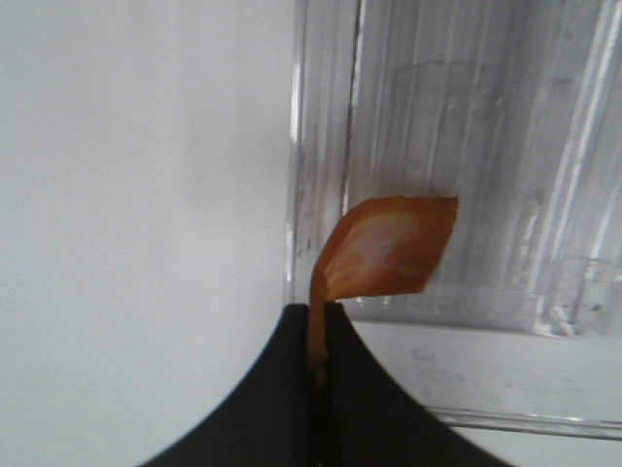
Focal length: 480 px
Operator: How much larger is the depth of pixel 556,342 than that of pixel 519,413? Reply in plain English.
Robot: Relative to the camera, pixel 556,342 is deeper than pixel 519,413 by 3.6 cm.
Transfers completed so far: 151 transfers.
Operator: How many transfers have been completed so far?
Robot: 151 transfers.
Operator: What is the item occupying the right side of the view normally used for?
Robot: It appears to be a tray or container, which is normally used for holding or storing things.
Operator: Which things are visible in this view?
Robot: The view shows an orange-brown object with a narrow stem and a broad, flat end, a clear tray-like container, a white surface, and a dark shape at the bottom edge that appears to be part of the gripper.
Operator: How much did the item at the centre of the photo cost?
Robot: The price of that item cannot be determined from the photo.
